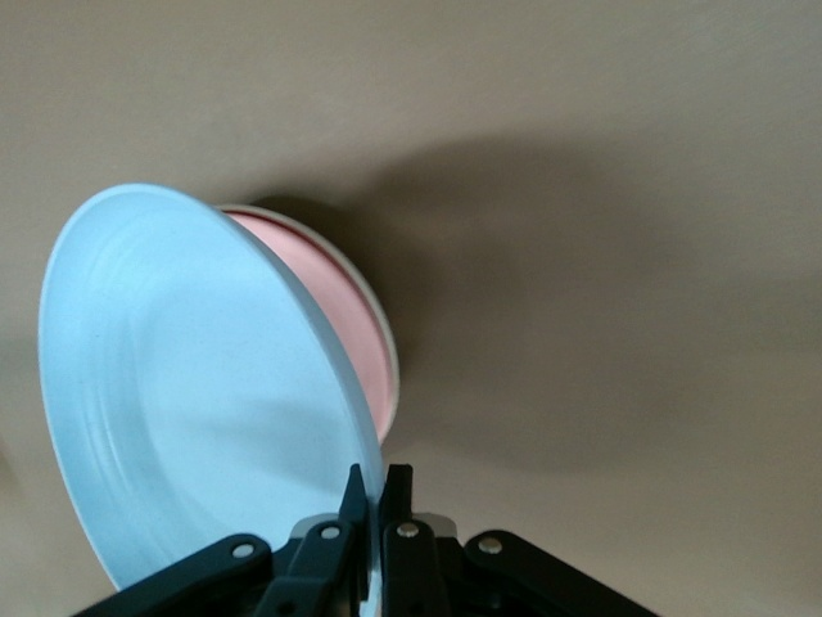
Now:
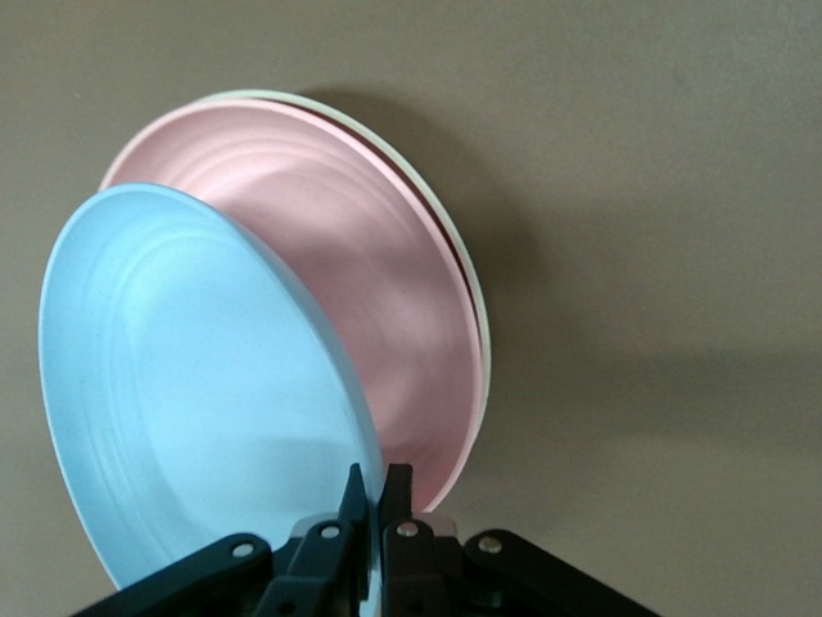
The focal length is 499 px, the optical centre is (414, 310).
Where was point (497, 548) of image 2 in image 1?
on the gripper
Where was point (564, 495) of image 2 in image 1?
[453, 458]
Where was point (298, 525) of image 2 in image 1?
moved
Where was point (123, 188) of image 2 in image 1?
moved
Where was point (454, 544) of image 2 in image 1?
on the gripper
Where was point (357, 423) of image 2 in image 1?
moved
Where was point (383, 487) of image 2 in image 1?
on the gripper
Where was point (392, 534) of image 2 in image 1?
on the gripper
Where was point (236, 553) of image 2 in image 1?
on the gripper
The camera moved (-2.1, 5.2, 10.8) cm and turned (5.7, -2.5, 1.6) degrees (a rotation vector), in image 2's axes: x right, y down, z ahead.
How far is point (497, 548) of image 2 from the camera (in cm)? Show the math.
Match in image 1: it moves with the camera, so can't triangulate
Depth ≈ 10.7 cm
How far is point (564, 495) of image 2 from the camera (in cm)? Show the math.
Match in image 1: (453, 458)
Lens distortion: small
Corrected for the turn = (453, 458) rotated by (-5.7, 2.5, -1.6) degrees = (482, 513)
Parallax in x = 482 - 564 = -82 px
Pixels from centre = 482 - 414 = 68 px
Depth = (focal length * move right - pixels from centre * move ahead) / parallax = (499 * (-2.1) - 68 * 10.8) / (-82) = (-1047.9 - 734.4) / (-82) = -1782.3 / (-82) = 21.7 cm
